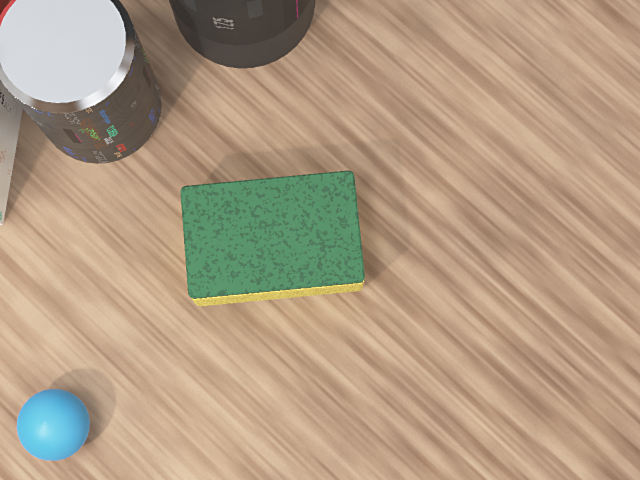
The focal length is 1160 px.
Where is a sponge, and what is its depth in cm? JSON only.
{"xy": [272, 238], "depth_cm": 64.9}
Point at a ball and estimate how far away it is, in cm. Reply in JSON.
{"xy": [53, 424], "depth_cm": 62.8}
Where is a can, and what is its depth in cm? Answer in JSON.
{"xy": [80, 75], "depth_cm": 59.1}
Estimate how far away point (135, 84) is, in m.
0.618
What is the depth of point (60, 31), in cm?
59.6
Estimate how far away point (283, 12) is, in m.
0.643
